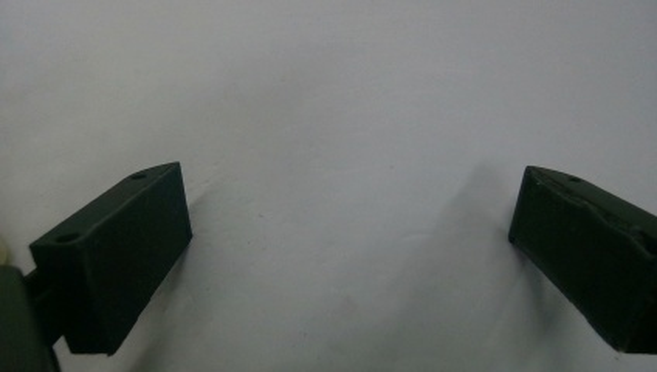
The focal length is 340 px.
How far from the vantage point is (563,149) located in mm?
111

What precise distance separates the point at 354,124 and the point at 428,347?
0.070 metres

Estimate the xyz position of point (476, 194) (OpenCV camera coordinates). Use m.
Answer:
(0.045, 0.003, 0.103)

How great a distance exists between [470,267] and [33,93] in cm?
15.2

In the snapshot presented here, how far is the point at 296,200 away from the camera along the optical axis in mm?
101

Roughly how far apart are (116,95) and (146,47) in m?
0.023

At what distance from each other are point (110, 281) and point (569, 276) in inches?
3.52

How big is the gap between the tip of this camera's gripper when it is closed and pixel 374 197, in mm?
11

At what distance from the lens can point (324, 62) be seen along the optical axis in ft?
0.403

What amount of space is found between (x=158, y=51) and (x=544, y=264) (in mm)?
138

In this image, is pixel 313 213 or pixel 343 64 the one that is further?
pixel 343 64

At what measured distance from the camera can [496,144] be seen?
111mm

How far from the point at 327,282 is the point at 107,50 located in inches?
4.54

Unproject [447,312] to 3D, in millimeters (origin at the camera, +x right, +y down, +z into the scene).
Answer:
(31, 33, 89)

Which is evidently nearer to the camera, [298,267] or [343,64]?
[298,267]

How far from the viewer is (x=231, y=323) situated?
0.284 feet

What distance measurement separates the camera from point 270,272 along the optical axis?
0.092 metres

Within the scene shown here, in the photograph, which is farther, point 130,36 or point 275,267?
point 130,36

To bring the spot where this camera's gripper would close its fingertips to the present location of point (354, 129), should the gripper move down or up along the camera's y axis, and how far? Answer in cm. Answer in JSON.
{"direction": "up", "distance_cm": 2.1}

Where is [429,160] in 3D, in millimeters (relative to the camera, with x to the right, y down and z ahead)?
(32, -8, 108)

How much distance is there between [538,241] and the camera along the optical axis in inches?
3.03

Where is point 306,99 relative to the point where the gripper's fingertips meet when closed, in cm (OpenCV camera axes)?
(-1.8, -3.2, 0.4)

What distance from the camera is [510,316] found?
0.089 m

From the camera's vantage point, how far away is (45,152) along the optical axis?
105mm

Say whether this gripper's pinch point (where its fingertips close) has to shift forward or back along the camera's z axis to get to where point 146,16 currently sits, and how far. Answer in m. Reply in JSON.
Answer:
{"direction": "forward", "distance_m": 0.018}
